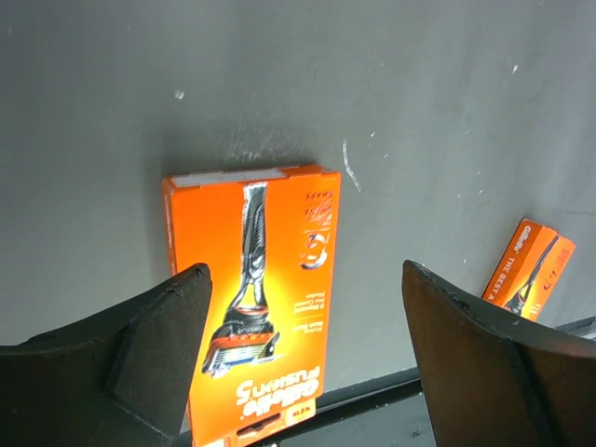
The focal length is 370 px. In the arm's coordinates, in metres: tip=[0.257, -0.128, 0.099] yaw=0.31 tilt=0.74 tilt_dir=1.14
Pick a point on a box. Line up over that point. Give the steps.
Box: pixel (262, 227)
Spot straight below the gripper: (246, 226)
Gap right in the picture: about 0.009 m
Gap up in the picture: about -0.003 m
Picture right, in the arm's axes = (cos(yaw), sin(yaw)) = (cos(0.31), sin(0.31)) = (0.952, 0.305)
Picture up, in the arm's axes = (-sin(yaw), cos(yaw)) = (-0.305, 0.952)
Move = gap right * picture right + gap up * picture up = 0.009 * (0.952, 0.305) + (-0.003) * (-0.305, 0.952) = (0.009, 0.000) m
Target = tip + move = (0.257, -0.128) + (0.009, 0.000) = (0.266, -0.128) m
Distance to move = sqrt(0.009^2 + 0.000^2) = 0.009 m
Lined up before moving (within 0.02 m)? 0.009 < 0.02, so yes
